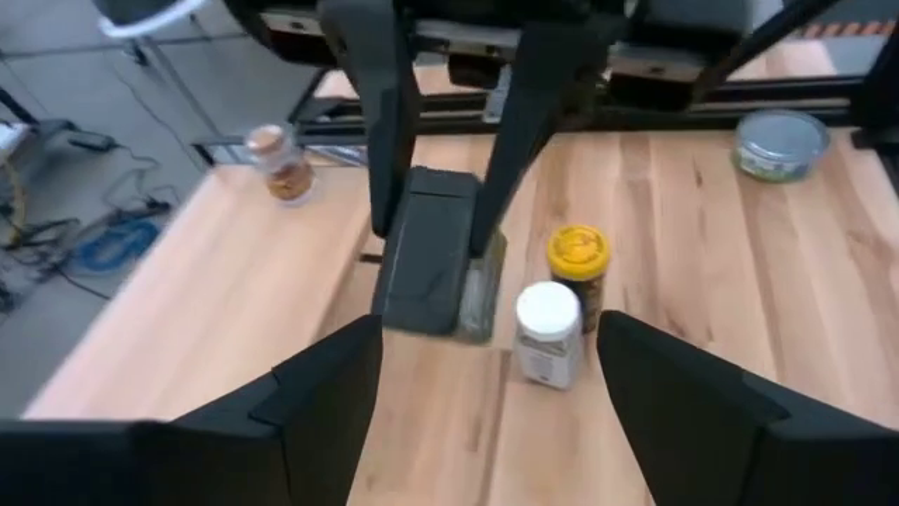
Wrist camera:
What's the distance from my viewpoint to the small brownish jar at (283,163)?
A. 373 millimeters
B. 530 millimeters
A.

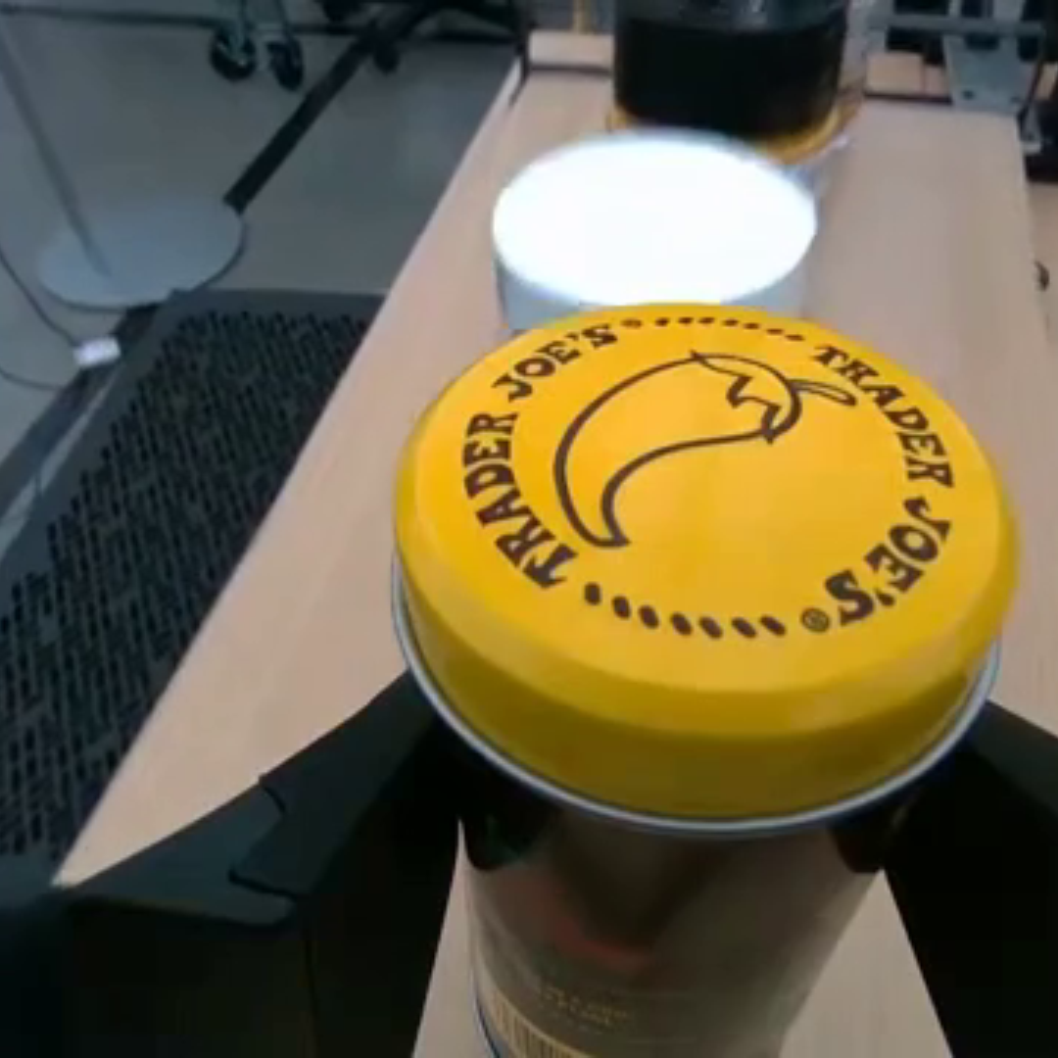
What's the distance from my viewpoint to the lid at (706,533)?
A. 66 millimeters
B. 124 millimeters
A.

